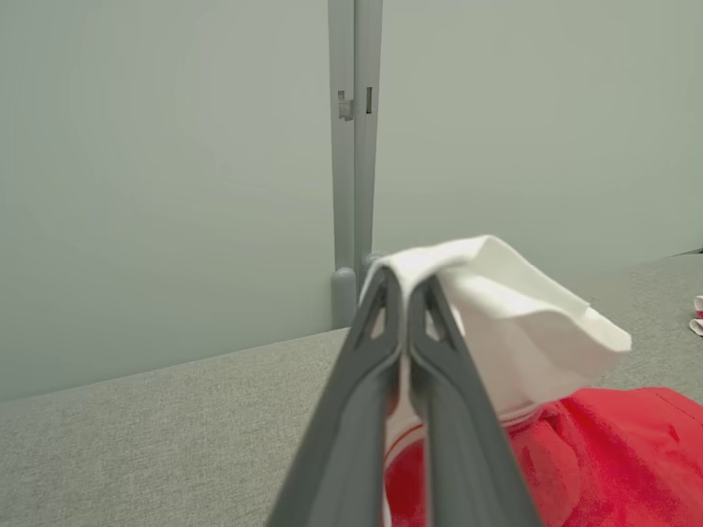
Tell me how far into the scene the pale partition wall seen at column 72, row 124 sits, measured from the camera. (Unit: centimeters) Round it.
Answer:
49
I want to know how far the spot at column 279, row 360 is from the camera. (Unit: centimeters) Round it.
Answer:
37
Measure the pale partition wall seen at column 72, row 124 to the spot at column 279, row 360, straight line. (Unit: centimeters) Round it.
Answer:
34
